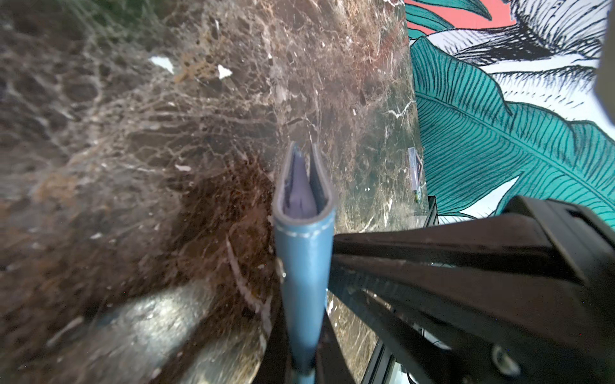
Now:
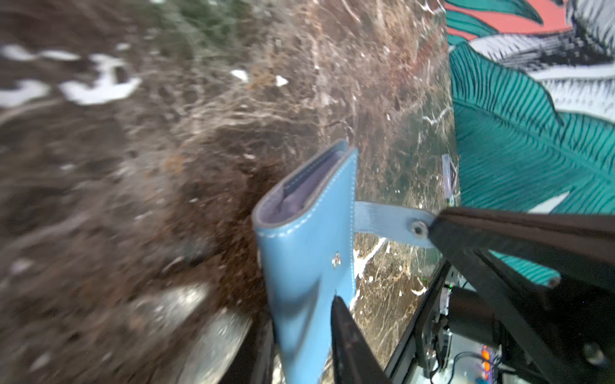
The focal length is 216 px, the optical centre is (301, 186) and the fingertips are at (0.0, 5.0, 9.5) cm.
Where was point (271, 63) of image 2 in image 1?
[208, 49]
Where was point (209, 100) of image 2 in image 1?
[115, 97]
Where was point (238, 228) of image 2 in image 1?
[172, 262]
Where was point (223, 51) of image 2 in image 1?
[134, 30]
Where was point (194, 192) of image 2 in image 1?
[98, 224]
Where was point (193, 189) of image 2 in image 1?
[95, 221]
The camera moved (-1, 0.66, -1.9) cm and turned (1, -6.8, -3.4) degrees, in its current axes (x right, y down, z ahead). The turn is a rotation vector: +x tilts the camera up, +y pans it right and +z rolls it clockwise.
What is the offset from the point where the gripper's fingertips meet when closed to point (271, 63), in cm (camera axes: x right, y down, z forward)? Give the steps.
In image 1: (208, 49)
Lens distortion: small
Without the rotation = (208, 49) rotated by (-1, 6.8, 3.4) degrees = (245, 55)
Disparity in x = 245 - 271 = -26 px
Pixels from centre = 245 - 301 = -56 px
Depth = (focal length * move right - pixels from centre * move ahead) / disparity = (216 * (-1) - (-56) * (-1.9)) / (-26) = (-216 - 106.4) / (-26) = -322.4 / (-26) = 12.4 cm
Right of the camera ~ -1.7 cm
Down from the camera ~ -6.6 cm
Offset = (right, down, depth) - fingertips = (-1.7, -6.6, 12.4) - (0.0, 5.0, 9.5) = (-1.7, -11.6, 2.9) cm
Is that point where the fingertips would close? no
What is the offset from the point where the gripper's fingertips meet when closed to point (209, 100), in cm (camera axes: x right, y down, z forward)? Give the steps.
In image 1: (115, 97)
Lens distortion: small
Without the rotation = (115, 97) rotated by (-1, 6.8, 3.4) degrees = (162, 100)
Disparity in x = 162 - 209 = -47 px
Pixels from centre = 162 - 301 = -139 px
Depth = (focal length * move right - pixels from centre * move ahead) / disparity = (216 * (-1) - (-139) * (-1.9)) / (-47) = (-216 - 264.1) / (-47) = -480.1 / (-47) = 10.2 cm
Right of the camera ~ -4.3 cm
Down from the camera ~ -3.8 cm
Offset = (right, down, depth) - fingertips = (-4.3, -3.8, 10.2) - (0.0, 5.0, 9.5) = (-4.3, -8.8, 0.7) cm
Is that point where the fingertips would close? no
